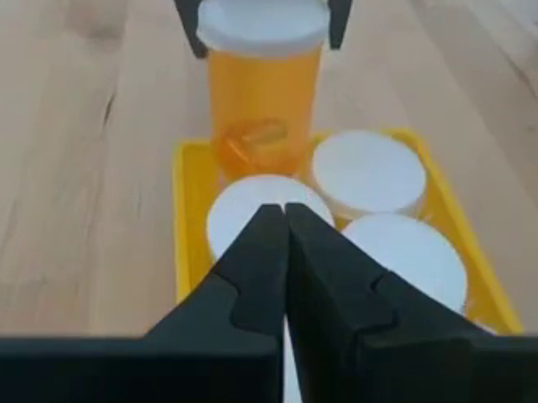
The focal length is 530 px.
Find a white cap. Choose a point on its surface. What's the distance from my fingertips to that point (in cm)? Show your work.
Where the fingertips would meet: pixel (287, 239), depth ≈ 10.9 cm
White cap: pixel (265, 20), depth ≈ 17.8 cm
Ahead = object depth - fingertip depth = 17.8 - 10.9 = 6.9 cm
Right of the fingertips ≈ -0.1 cm
Down from the fingertips ≈ -6.2 cm
Straight-line distance = √(ahead² + right² + down²) = √(6.9² + (-0.1)² + (-6.2)²) = 9.3 cm
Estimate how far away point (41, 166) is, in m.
0.30
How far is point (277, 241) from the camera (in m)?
0.09
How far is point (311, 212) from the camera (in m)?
0.10
